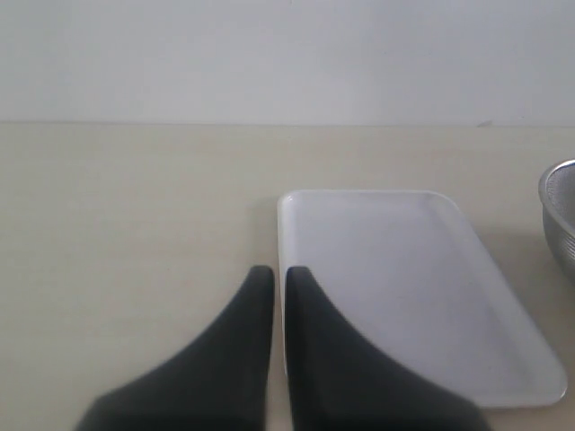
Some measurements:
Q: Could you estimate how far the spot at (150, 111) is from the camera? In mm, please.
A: 619
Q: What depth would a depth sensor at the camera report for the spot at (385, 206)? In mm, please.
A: 480
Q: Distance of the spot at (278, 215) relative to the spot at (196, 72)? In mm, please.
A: 255
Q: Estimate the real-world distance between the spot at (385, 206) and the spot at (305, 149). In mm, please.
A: 155
